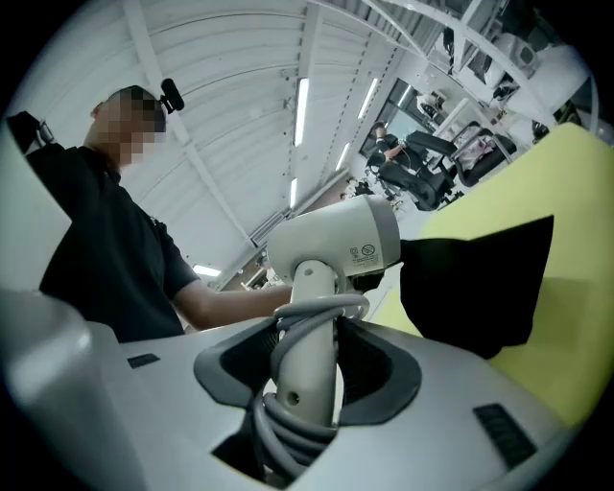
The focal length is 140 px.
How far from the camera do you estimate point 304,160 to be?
11.884ft

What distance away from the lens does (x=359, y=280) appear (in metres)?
0.24

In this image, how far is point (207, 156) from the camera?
157.2cm

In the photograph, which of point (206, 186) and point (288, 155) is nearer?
point (206, 186)

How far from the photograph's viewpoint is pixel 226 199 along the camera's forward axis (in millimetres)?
2517

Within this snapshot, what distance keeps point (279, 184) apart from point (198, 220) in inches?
86.43

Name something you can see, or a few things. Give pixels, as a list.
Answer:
- bag (481, 279)
- hair dryer (337, 241)

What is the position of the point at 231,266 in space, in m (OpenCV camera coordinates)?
(-2.547, 0.610, 4.448)

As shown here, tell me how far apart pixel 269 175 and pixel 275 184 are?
468 mm

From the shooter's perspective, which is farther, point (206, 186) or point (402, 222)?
point (402, 222)

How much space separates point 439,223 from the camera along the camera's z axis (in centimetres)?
41.5

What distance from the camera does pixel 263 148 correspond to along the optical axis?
2.27 m

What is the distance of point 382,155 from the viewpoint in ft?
3.79

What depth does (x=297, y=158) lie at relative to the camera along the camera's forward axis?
3220mm

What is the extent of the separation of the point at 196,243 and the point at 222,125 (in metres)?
2.21

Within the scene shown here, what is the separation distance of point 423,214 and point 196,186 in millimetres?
3662

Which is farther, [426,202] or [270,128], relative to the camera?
[270,128]

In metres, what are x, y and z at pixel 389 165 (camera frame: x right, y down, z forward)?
(0.734, -0.756, 1.134)
